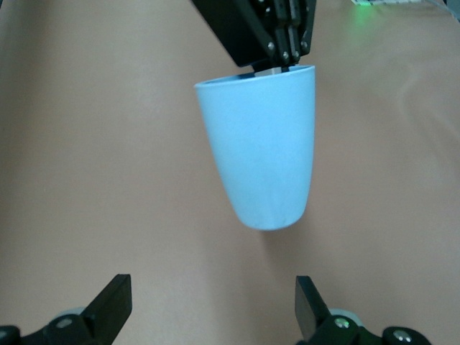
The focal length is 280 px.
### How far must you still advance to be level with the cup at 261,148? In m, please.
Approx. 0.038 m

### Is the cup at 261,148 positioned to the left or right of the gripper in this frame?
Right

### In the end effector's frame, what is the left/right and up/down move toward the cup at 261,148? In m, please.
0.031 m right; 0.078 m up

